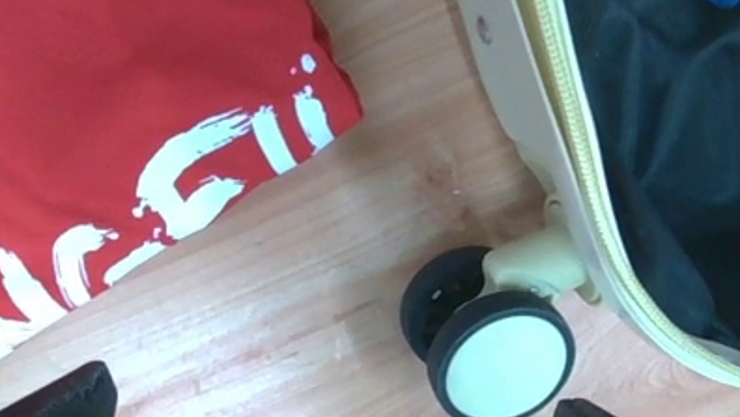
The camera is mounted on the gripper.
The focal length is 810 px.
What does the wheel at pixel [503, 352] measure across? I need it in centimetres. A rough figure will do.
5 centimeters.

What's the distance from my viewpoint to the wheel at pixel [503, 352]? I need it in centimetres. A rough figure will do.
29 centimeters.

